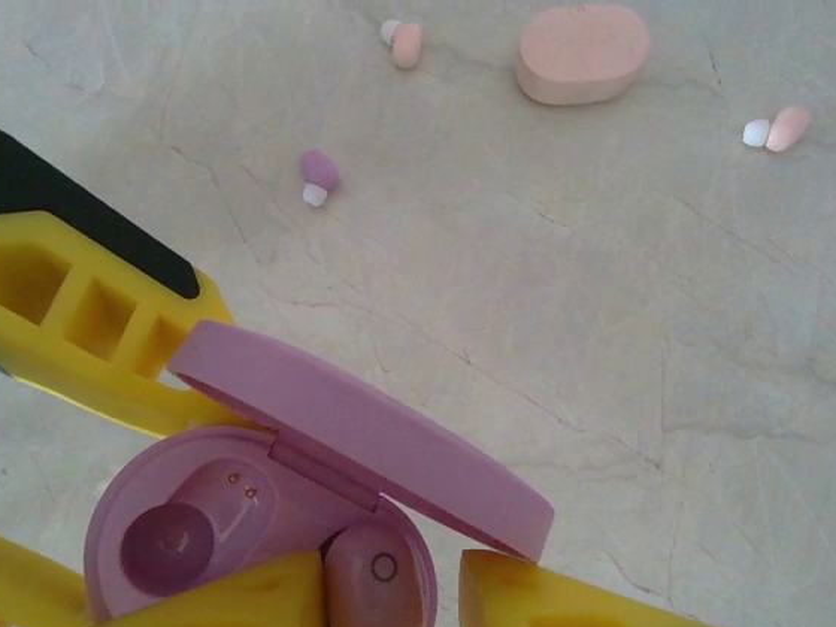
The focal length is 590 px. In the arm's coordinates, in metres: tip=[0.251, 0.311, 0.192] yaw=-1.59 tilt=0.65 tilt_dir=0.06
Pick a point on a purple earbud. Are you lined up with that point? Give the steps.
Purple earbud: at (375, 590)
Going straight down, the gripper lands at: (389, 581)
Offset right in the image ≈ -0.002 m
Offset up in the image ≈ -0.001 m
Image right, in the arm's axes = (cos(yaw), sin(yaw)) = (cos(-1.59), sin(-1.59)) = (-0.019, -1.000)
Image up, in the arm's axes = (-sin(yaw), cos(yaw)) = (1.000, -0.019)
Move = offset right × image right + offset up × image up = -0.002 × (-0.019, -1.000) + (-0.001) × (1.000, -0.019) = (-0.001, 0.002) m
Goal = tip + move = (0.251, 0.311) + (-0.001, 0.002) = (0.250, 0.313) m
Length of the move = √((-0.001)² + 0.002²) = 0.002 m
Lined up (within 0.02 m)? 0.002 < 0.02, so yes
